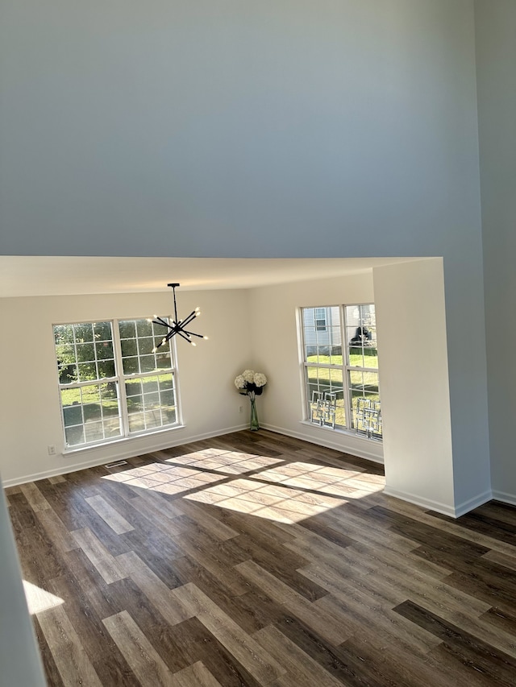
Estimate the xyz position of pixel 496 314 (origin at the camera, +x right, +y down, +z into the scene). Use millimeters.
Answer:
(2246, -274, 4641)

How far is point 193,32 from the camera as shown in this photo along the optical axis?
2898mm

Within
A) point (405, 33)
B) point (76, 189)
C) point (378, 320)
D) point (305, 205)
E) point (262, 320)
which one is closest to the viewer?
point (76, 189)

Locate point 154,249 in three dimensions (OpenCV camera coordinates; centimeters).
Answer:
(-58, -53, 278)

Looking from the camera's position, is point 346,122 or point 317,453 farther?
point 317,453

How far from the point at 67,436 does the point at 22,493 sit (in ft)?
3.12

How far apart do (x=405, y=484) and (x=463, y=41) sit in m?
4.20

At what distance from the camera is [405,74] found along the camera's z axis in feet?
13.1

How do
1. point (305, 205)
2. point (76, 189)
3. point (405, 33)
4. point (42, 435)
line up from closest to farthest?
point (76, 189)
point (305, 205)
point (405, 33)
point (42, 435)

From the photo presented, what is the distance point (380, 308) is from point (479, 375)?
3.70ft

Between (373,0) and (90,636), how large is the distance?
5.04 metres

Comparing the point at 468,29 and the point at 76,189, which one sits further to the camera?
the point at 468,29

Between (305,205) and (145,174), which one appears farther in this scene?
(305,205)

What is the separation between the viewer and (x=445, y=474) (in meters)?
4.55

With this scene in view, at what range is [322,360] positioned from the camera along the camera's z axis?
22.4 ft

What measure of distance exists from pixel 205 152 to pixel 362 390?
406 centimetres

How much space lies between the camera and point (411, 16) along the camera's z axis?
4043mm

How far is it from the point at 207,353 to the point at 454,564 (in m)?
4.76

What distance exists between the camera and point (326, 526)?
456 cm

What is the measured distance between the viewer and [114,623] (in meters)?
3.39

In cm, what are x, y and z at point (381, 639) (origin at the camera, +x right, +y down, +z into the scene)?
(77, 184, 305)

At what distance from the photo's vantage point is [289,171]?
3.30 metres

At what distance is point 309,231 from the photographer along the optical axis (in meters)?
3.40
